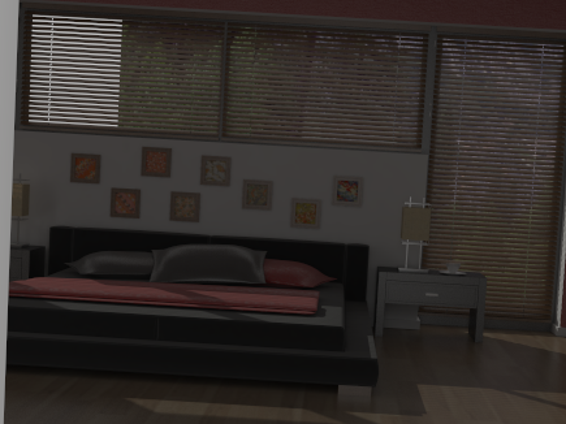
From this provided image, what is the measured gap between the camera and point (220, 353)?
550 cm

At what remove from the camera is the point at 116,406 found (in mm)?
4983

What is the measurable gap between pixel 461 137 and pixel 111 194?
247 cm

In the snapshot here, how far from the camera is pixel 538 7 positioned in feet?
25.8

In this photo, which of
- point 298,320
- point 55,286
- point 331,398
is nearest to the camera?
point 331,398

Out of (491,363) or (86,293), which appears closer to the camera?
(86,293)

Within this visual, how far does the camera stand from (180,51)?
818cm

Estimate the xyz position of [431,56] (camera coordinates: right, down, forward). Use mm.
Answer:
(1042, -1089, 8127)

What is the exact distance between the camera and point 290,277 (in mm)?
7164

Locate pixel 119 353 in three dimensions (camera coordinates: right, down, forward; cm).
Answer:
(-78, 68, 552)

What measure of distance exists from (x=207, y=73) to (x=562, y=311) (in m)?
2.99

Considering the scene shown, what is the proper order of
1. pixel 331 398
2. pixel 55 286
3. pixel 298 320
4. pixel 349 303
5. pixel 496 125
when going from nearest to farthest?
pixel 331 398, pixel 298 320, pixel 55 286, pixel 349 303, pixel 496 125

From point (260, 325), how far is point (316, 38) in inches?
121

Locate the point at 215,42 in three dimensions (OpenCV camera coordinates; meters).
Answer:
(-0.47, -1.19, 8.18)

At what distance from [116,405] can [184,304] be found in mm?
1039

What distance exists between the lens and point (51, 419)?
15.3 feet

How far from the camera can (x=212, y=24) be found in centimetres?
815

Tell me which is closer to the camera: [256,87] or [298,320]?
[298,320]

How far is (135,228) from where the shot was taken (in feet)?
26.1

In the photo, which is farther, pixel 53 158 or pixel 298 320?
pixel 53 158

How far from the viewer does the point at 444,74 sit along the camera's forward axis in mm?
8154

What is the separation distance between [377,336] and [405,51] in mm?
2071

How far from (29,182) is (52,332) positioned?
7.81ft
